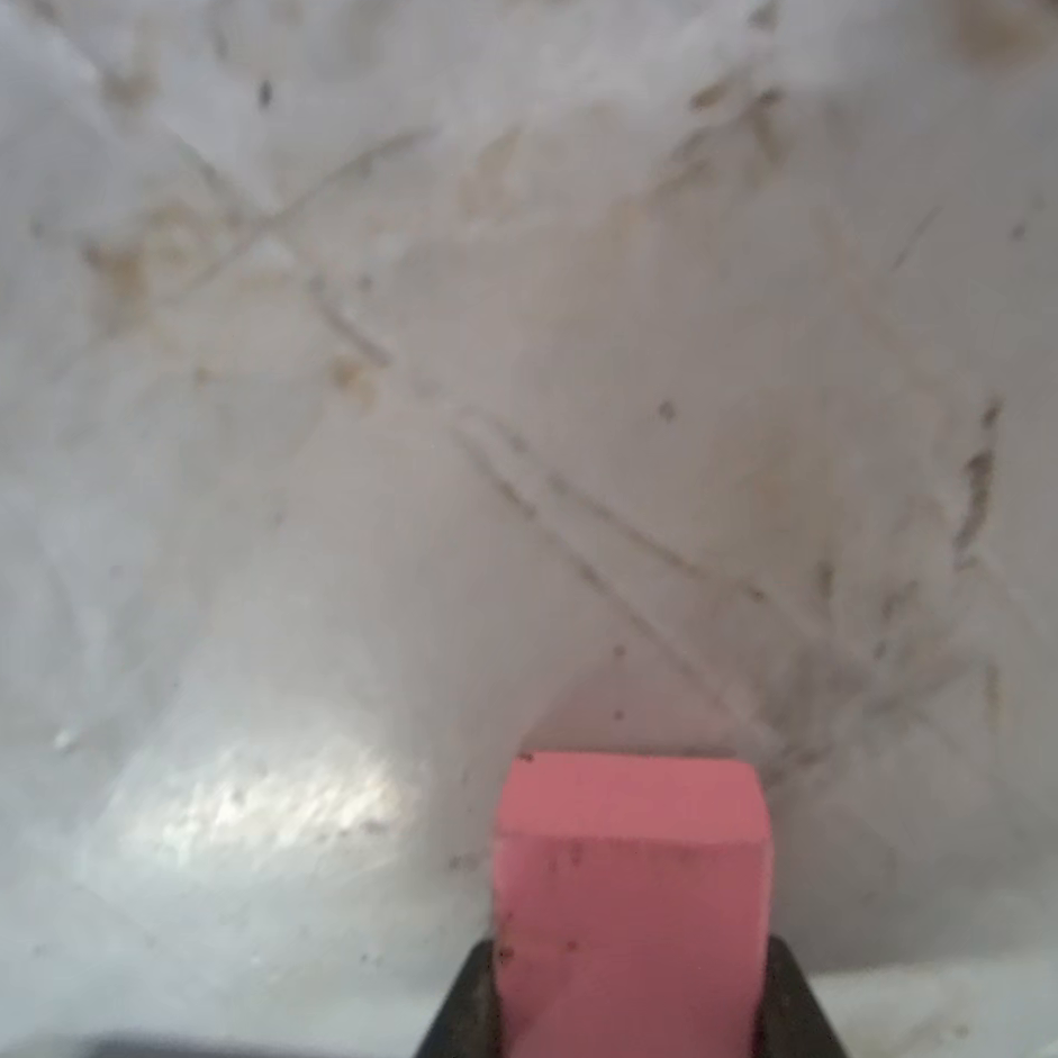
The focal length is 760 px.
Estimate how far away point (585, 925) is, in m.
0.077
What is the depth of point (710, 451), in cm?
8.2
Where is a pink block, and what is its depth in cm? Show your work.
Pixel: (635, 849)
Edges: (498, 992), (760, 992)
Size in the image = 760 - 498 = 262 px
Physical size ≈ 2.7 cm
Depth = focal length * physical size / size in the image = 760 * 2.7 / 262 = 7.8 cm
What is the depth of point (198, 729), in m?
0.088
